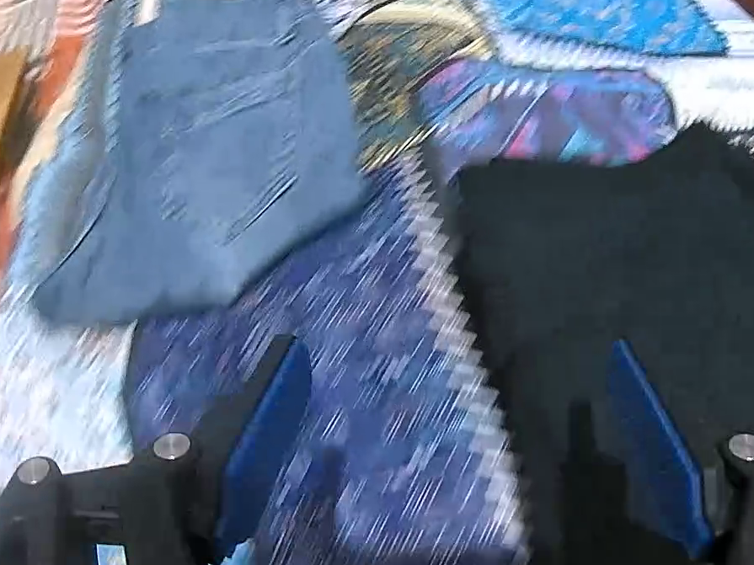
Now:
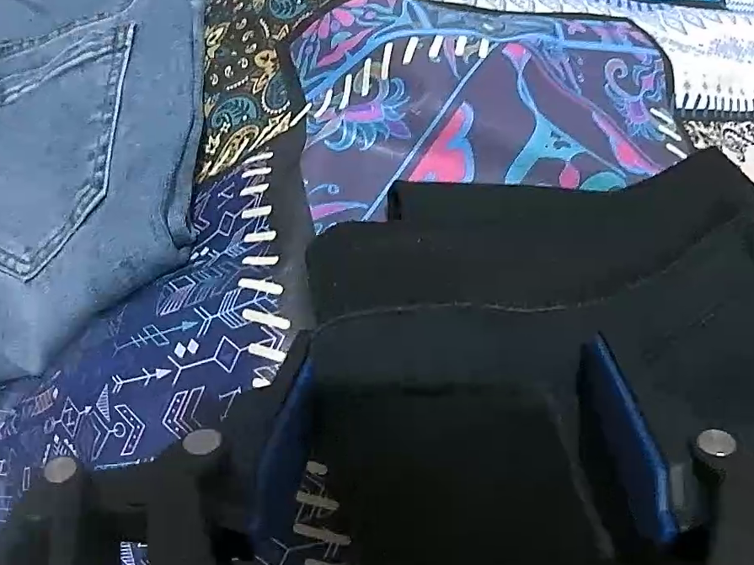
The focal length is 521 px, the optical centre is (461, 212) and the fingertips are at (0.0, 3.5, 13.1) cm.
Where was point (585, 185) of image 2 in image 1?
[607, 166]
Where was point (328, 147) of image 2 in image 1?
[452, 145]
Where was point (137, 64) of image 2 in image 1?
[307, 103]
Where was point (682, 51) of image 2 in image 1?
[684, 89]
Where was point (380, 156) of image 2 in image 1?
[482, 149]
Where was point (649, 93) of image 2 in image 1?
[657, 116]
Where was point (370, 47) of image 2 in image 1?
[470, 91]
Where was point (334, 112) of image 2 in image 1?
[453, 128]
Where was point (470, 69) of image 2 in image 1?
[531, 103]
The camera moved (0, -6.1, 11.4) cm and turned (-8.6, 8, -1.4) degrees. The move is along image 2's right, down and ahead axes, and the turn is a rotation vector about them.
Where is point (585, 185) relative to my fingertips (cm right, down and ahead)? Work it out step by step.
Match in image 1: (607, 166)
Lens distortion: small
Corrected for the turn = (607, 166) rotated by (8.6, -8, 1.4) degrees = (535, 91)
Parallax in y = 91 - 185 = -94 px
Pixels from centre = 91 - 212 = -121 px
Depth = (focal length * move down - pixels from centre * move ahead) / parallax = (521 * (-6.1) - (-121) * 11.4) / (-94) = (-3178.1 - (-1379.4)) / (-94) = -1798.7 / (-94) = 19.1 cm
Right of the camera ≈ 4.7 cm
Down from the camera ≈ -1.0 cm
Offset = (right, down, depth) - fingertips = (4.7, -1.0, 19.1) - (0.0, 3.5, 13.1) = (4.7, -4.5, 6.0) cm
Between the fingers? no
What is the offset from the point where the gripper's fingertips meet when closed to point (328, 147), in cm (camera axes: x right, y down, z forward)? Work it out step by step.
Match in image 1: (452, 145)
Lens distortion: small
Corrected for the turn = (452, 145) rotated by (8.6, -8, 1.4) degrees = (380, 61)
Parallax in y = 61 - 147 = -86 px
Pixels from centre = 61 - 212 = -151 px
Depth = (focal length * move down - pixels from centre * move ahead) / parallax = (521 * (-6.1) - (-151) * 11.4) / (-86) = (-3178.1 - (-1721.4)) / (-86) = -1456.7 / (-86) = 16.9 cm
Right of the camera = (x - centre x) * depth / focal length = (328 - 461) * 16.9 / 521 = -4.3 cm
Down from the camera = (y - centre y) * depth / focal length = (147 - 212) * 16.9 / 521 = -2.1 cm
Offset = (right, down, depth) - fingertips = (-4.3, -2.1, 16.9) - (0.0, 3.5, 13.1) = (-4.3, -5.6, 3.8) cm
Between the fingers? no
